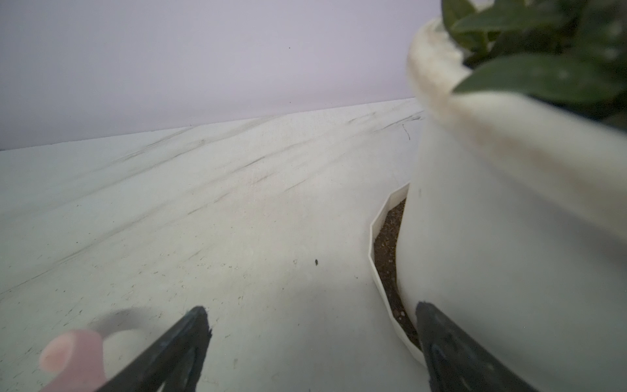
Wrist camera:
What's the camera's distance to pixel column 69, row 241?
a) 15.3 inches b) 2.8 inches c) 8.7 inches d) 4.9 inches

c

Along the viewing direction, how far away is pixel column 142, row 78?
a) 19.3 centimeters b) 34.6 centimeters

b

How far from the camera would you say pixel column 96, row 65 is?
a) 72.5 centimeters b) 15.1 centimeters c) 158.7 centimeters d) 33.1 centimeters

d

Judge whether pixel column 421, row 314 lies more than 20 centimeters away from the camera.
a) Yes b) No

b

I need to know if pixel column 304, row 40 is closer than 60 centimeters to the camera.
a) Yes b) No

a

